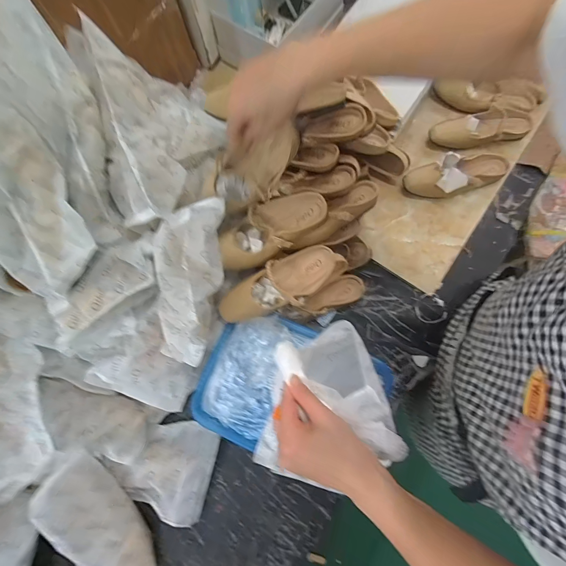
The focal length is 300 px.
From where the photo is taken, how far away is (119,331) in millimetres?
534

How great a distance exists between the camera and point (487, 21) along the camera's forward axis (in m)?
0.26

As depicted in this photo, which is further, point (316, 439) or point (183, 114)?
point (183, 114)

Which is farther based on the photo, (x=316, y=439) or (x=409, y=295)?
(x=409, y=295)

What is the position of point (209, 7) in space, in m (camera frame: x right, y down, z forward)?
(-0.172, -0.640, 0.710)

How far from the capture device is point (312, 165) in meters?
0.55

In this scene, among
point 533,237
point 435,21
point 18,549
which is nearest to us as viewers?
point 435,21

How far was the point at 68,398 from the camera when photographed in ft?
1.80

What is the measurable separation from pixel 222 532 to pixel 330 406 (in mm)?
448

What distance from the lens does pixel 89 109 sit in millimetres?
430

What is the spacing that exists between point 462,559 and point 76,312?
556 mm

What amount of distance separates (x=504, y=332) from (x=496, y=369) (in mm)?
36

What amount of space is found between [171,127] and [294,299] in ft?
1.33

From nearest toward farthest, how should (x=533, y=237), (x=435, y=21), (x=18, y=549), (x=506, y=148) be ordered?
(x=435, y=21)
(x=18, y=549)
(x=506, y=148)
(x=533, y=237)

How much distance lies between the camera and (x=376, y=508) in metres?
0.28

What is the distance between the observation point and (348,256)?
0.66 m

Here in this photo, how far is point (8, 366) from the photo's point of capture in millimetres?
513

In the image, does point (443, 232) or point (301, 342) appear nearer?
point (301, 342)

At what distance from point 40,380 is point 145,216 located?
0.36m

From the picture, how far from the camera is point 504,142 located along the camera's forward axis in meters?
0.72

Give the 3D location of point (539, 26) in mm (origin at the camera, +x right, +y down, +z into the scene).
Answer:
(217, -218, 258)

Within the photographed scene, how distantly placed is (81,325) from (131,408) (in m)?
0.22

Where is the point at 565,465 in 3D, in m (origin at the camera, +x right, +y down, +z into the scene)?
(0.183, 0.118, 0.197)
